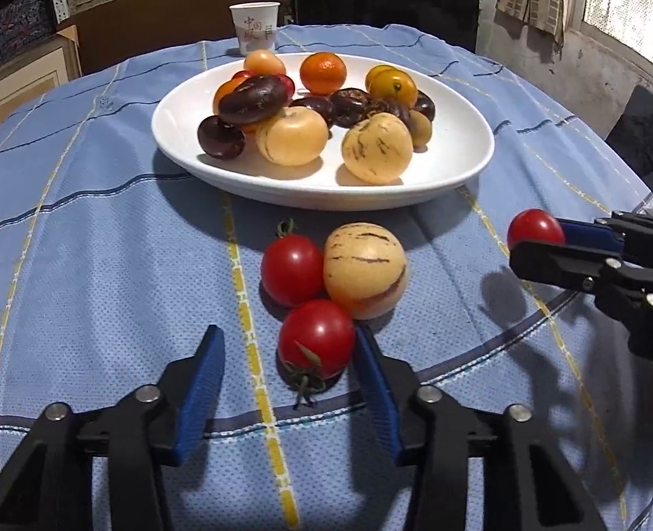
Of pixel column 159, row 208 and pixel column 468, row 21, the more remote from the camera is pixel column 468, row 21.
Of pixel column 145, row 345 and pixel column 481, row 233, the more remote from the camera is pixel column 481, row 233.
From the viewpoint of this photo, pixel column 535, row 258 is 12cm away.
